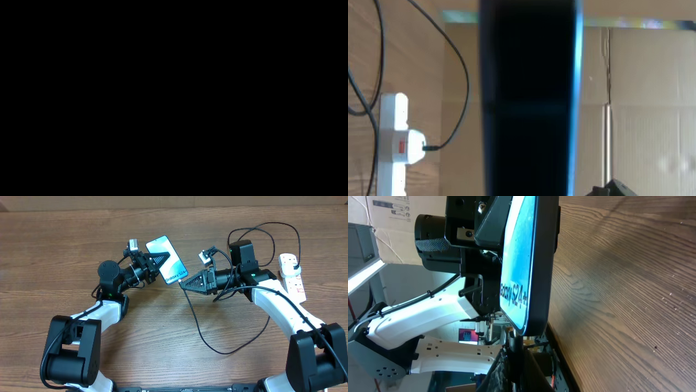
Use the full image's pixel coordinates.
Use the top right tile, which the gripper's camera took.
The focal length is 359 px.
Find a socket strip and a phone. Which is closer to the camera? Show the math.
Socket strip: at (393, 162), depth ≈ 52.1 cm
Phone: at (531, 95), depth ≈ 5.0 cm
Depths: 5.0 < 52.1
Answer: phone
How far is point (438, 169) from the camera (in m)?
0.913
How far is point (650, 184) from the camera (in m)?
0.934
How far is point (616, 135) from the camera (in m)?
0.946
